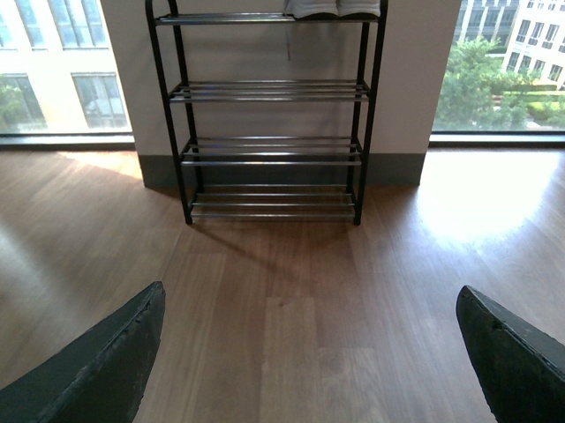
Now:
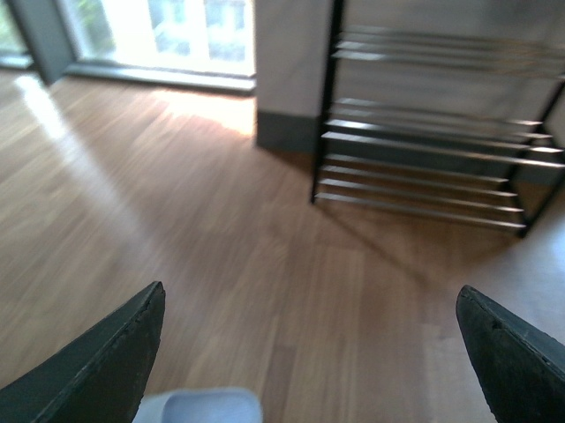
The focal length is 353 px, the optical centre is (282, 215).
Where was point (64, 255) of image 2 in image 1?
out of view
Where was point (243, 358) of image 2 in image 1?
out of view
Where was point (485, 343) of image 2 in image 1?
on the gripper
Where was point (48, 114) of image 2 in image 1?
out of view
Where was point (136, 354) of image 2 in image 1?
on the gripper
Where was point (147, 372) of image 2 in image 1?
on the gripper
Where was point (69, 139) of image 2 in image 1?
out of view
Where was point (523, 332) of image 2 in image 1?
on the gripper
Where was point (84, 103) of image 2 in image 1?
out of view
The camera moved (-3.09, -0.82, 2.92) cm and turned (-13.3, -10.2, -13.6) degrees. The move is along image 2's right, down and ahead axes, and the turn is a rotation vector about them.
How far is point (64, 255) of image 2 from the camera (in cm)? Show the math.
Match in image 1: out of view, so can't triangulate
Depth ≈ 70.1 cm
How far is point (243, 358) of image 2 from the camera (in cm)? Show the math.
Match in image 1: out of view, so can't triangulate
Depth ≈ 55.8 cm
